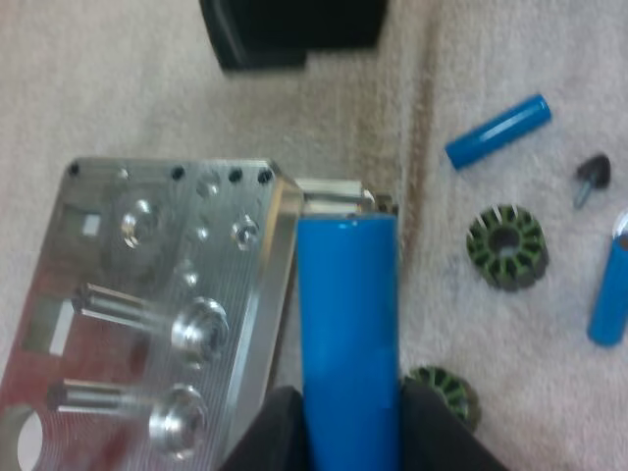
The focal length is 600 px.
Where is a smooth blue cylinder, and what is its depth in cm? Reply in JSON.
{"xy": [531, 113], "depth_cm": 36.7}
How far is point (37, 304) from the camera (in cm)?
42.7
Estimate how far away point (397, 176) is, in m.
0.406
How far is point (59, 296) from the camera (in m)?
0.421
